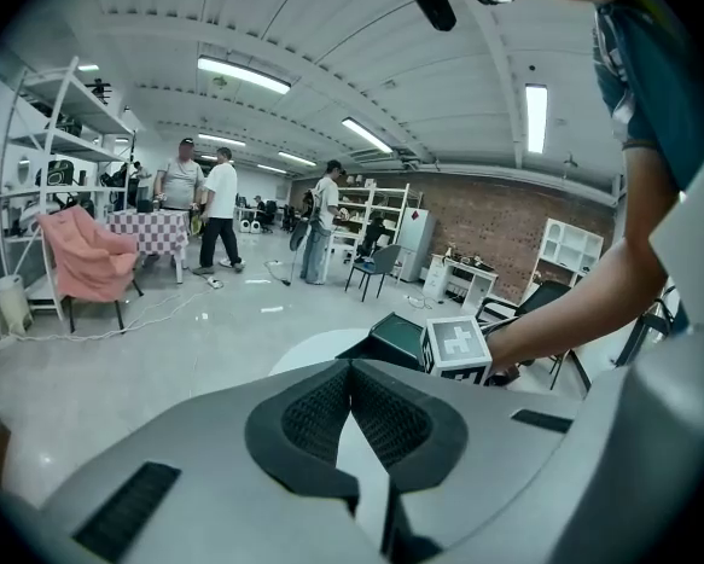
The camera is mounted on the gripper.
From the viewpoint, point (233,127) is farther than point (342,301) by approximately 1.06 meters.
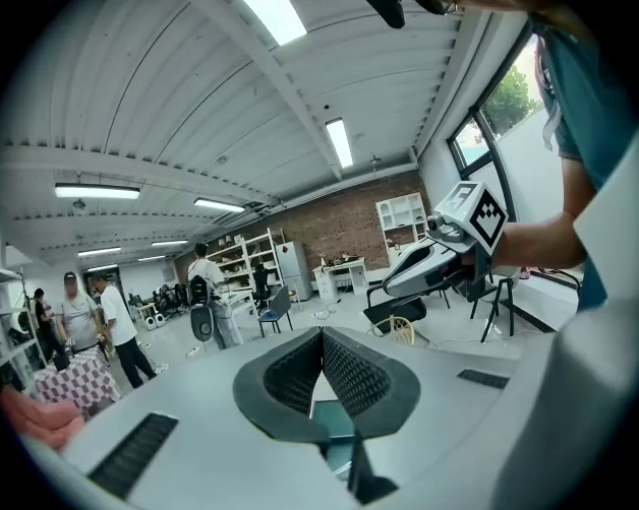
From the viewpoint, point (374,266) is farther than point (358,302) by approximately 0.85 meters.
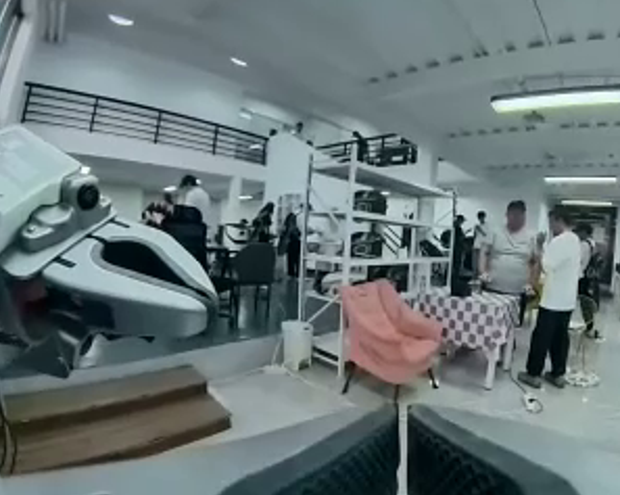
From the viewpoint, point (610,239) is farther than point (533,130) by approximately 1.10 meters.
